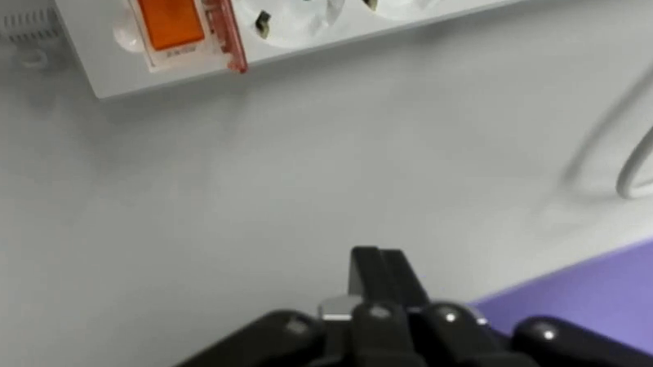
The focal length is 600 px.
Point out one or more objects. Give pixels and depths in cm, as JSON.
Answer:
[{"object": "adapter", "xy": [349, 8], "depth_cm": 23.3}]

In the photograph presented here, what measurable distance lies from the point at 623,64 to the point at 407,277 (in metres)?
0.213

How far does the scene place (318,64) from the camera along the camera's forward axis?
28.6 centimetres

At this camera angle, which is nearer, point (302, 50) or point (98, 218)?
point (302, 50)

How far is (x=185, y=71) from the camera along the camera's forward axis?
238mm

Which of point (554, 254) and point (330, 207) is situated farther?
point (554, 254)

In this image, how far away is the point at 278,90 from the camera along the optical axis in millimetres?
289

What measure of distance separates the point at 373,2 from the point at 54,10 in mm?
128

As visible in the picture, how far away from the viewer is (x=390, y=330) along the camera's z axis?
0.396 ft

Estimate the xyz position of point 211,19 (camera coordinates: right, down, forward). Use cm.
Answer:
(-4.5, -6.4, 23.4)

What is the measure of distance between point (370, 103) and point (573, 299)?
185 millimetres

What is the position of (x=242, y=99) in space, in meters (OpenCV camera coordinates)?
(-0.041, -0.041, 0.290)

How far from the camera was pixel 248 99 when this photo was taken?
0.290 m

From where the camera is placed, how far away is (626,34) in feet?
0.977

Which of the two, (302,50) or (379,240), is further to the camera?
(379,240)

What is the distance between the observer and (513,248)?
355 mm

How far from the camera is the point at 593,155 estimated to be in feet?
1.080

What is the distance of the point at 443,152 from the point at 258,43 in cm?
12.4
